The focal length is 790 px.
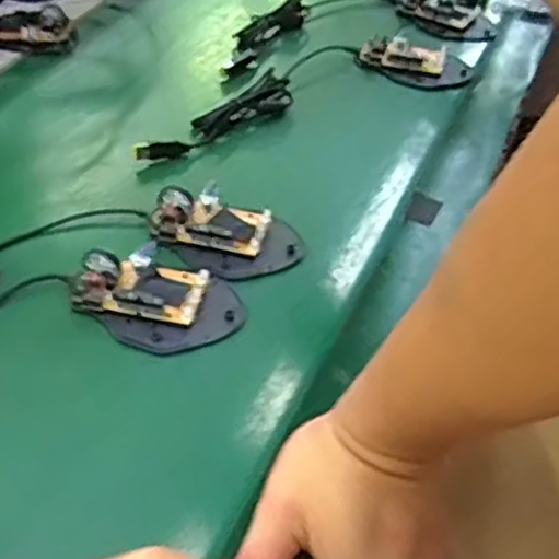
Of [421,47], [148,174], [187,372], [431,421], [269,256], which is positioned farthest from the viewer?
[421,47]

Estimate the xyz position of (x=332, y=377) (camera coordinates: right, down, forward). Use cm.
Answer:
(3.1, 5.8, 46.8)

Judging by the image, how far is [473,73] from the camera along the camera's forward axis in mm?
754

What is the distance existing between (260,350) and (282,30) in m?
0.45

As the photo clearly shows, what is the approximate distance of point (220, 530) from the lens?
0.44 m

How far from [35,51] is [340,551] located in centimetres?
57.2

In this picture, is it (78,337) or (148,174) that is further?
(148,174)

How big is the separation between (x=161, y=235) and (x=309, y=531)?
0.793ft

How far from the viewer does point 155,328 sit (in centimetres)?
48.2

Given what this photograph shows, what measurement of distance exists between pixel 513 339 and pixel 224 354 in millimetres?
236

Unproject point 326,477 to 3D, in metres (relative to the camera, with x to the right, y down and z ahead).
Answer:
(0.022, 0.094, 0.378)

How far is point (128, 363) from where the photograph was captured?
0.47 meters

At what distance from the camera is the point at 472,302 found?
0.911ft

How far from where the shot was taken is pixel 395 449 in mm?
370

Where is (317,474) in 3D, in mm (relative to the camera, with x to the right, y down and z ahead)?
(18, 93, 380)

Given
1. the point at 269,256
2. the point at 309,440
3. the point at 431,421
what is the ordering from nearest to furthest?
1. the point at 431,421
2. the point at 309,440
3. the point at 269,256

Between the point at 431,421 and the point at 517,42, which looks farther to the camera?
the point at 517,42

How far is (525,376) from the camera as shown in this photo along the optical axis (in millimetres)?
285

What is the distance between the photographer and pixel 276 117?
0.69m

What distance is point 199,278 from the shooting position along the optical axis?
507mm

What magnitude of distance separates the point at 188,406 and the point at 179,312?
0.195 feet

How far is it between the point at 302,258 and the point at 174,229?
9.1 centimetres

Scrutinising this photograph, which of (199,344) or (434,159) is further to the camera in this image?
(434,159)
